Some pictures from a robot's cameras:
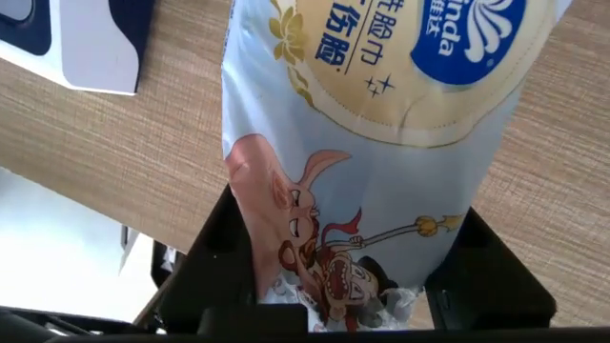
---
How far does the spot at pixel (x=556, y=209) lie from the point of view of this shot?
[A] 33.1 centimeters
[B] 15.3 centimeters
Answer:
[B]
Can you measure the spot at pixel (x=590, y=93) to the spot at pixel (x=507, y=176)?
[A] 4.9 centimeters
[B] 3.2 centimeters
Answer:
[A]
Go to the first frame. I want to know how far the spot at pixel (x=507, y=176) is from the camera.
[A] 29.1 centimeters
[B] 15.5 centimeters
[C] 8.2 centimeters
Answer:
[B]
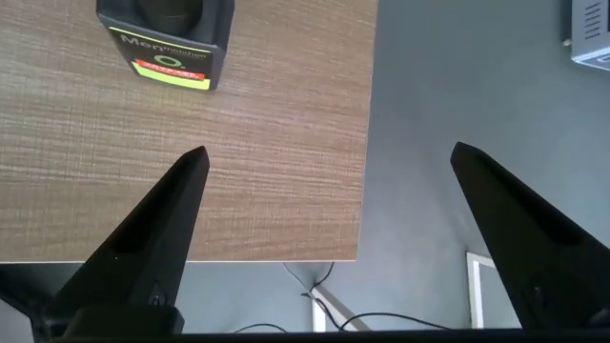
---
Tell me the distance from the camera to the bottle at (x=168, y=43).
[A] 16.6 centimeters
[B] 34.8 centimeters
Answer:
[A]
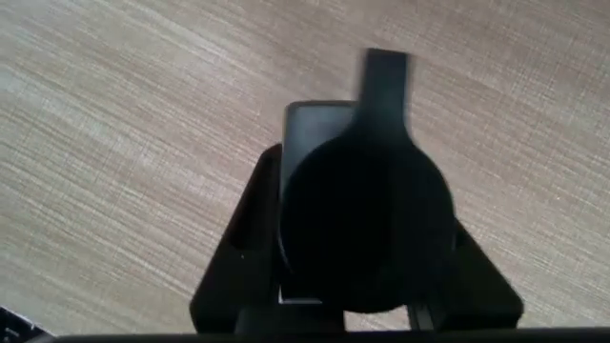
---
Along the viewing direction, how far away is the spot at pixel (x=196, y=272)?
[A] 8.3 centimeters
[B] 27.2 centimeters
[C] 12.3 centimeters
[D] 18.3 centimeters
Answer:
[D]
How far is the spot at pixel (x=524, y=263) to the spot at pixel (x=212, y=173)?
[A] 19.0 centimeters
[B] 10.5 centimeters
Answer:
[A]
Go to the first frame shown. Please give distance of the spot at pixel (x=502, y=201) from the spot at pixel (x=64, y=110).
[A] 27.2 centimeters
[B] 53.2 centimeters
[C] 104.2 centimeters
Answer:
[A]
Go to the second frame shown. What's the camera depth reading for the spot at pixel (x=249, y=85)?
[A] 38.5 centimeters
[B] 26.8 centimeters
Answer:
[B]
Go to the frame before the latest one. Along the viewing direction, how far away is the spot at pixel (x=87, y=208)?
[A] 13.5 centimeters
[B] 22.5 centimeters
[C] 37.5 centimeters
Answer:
[B]
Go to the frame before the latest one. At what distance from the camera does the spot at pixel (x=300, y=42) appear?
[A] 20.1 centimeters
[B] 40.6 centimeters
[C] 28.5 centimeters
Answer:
[C]
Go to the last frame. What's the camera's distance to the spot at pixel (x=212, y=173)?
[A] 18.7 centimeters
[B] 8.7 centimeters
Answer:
[A]
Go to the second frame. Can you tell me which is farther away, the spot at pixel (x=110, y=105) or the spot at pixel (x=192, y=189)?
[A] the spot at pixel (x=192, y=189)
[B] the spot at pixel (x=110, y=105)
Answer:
[B]
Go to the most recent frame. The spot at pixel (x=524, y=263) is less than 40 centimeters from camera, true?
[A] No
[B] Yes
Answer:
[B]
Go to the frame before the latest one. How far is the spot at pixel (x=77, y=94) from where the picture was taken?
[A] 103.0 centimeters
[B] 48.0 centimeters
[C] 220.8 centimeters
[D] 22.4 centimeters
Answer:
[D]
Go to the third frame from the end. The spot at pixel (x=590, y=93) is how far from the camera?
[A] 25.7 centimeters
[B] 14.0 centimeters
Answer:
[B]
